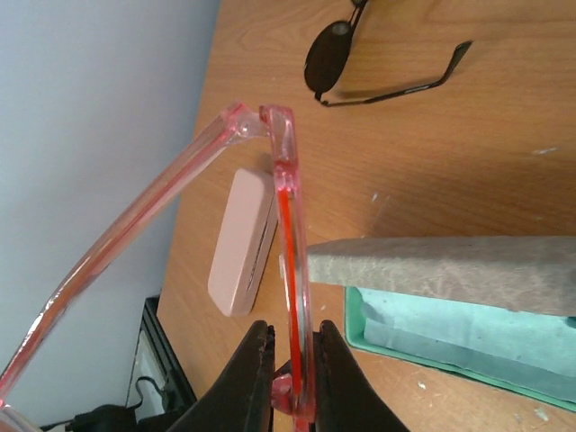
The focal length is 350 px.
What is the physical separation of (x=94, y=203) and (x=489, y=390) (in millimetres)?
640

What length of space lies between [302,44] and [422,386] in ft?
1.094

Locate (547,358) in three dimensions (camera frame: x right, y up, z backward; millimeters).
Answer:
(130, -72, -174)

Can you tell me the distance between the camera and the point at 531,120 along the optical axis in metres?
0.192

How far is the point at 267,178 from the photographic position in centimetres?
36.2

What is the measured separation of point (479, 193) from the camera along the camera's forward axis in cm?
21.2

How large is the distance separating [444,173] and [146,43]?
56.1cm

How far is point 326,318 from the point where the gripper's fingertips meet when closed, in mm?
223

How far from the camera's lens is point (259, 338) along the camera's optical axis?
7.9 centimetres

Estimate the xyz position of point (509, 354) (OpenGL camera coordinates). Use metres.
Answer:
(0.120, -0.076, -0.188)

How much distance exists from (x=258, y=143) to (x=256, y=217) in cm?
11.0

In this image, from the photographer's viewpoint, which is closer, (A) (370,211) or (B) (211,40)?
(A) (370,211)

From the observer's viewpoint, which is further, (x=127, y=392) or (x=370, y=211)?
(x=127, y=392)

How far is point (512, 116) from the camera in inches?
7.88

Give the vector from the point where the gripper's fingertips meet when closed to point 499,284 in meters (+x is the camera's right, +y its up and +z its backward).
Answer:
(0.073, 0.008, -0.028)

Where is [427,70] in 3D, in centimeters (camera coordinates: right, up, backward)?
(9.9, 10.2, -24.8)

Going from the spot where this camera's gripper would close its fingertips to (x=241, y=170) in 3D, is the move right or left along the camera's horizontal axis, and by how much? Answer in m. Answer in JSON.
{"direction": "left", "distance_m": 0.052}

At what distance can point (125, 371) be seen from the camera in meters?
0.771

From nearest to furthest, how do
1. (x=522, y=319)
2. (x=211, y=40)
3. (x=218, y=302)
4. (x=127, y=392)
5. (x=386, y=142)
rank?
(x=522, y=319), (x=386, y=142), (x=218, y=302), (x=211, y=40), (x=127, y=392)

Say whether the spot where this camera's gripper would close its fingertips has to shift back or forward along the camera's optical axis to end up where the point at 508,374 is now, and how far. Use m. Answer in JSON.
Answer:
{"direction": "forward", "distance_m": 0.086}

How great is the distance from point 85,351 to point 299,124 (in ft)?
2.155

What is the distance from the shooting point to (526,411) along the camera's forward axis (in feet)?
0.600

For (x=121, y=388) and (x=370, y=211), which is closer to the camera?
(x=370, y=211)

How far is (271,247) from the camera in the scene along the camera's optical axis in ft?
1.258

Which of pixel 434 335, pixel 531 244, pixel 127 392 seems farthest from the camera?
pixel 127 392

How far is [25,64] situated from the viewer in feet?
1.697

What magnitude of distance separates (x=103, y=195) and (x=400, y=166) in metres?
0.557
